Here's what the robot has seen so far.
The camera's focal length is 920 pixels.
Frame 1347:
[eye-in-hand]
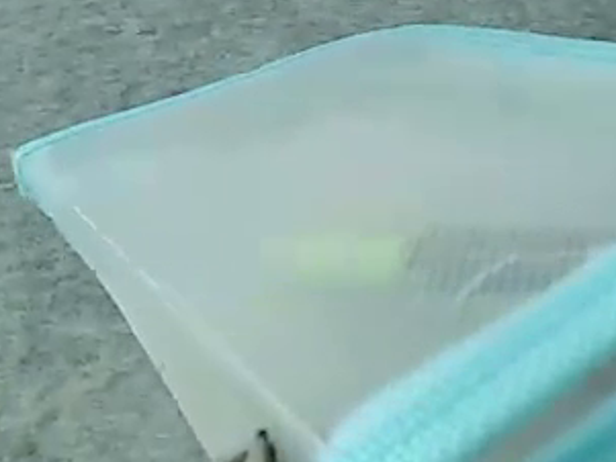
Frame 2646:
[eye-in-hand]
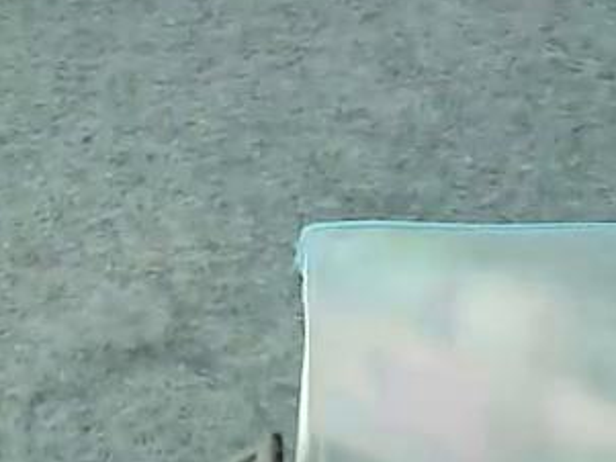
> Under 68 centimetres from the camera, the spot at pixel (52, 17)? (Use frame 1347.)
yes
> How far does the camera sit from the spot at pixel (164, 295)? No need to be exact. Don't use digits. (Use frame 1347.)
nineteen centimetres
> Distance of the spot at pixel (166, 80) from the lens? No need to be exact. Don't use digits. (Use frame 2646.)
forty-three centimetres
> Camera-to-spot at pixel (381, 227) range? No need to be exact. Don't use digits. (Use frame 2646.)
thirty-three centimetres
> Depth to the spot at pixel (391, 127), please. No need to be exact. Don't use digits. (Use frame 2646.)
thirty-eight centimetres
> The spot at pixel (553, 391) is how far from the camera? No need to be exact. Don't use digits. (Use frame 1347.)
eleven centimetres
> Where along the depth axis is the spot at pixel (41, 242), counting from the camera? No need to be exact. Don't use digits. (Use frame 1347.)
thirty centimetres
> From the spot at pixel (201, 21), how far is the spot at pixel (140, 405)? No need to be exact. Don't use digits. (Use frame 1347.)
eighteen centimetres
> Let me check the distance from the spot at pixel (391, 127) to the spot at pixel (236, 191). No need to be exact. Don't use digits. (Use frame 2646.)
seven centimetres
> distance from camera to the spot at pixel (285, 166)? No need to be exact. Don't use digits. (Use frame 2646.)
thirty-seven centimetres
